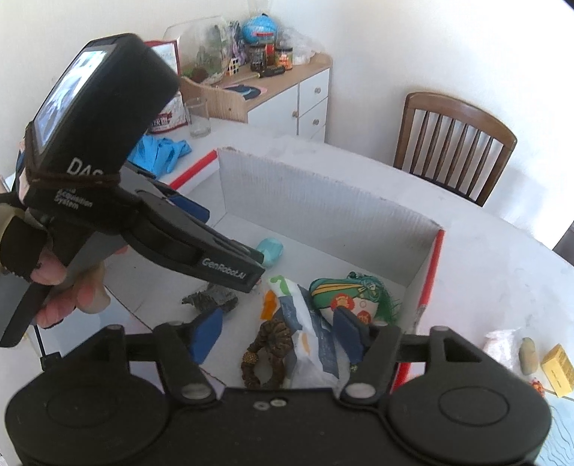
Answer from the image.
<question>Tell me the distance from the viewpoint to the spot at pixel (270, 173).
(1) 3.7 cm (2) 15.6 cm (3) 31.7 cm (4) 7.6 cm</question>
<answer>(3)</answer>
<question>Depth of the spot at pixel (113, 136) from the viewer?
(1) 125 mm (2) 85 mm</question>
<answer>(2)</answer>
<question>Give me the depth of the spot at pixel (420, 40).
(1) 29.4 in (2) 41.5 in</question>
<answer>(1)</answer>
